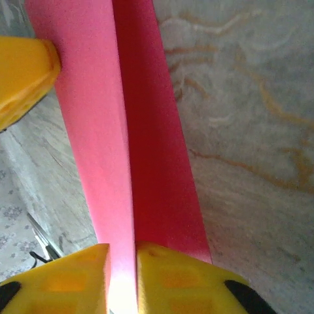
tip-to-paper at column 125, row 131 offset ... Right by 1 millimetre, then up by 39 millimetres, then forward by 23 millimetres
